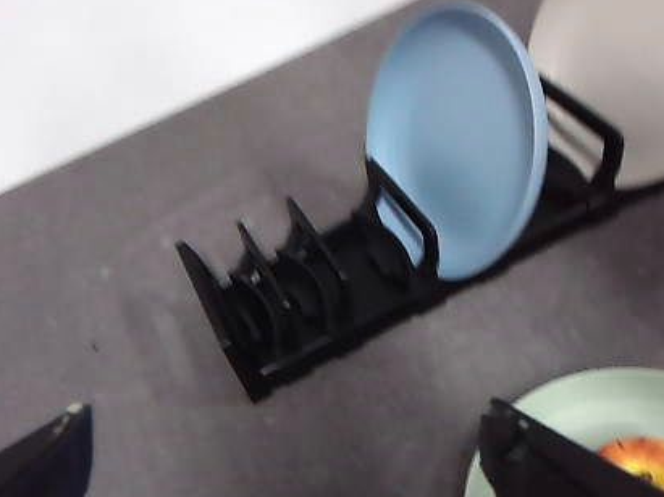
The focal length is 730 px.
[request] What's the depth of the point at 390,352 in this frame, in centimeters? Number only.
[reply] 56.0
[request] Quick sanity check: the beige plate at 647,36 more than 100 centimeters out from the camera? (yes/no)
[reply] No.
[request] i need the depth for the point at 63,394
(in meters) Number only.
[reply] 0.597
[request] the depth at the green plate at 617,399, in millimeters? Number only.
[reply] 493
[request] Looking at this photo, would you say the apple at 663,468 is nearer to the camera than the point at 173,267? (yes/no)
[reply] Yes.
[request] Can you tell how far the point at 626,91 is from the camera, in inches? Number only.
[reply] 23.5
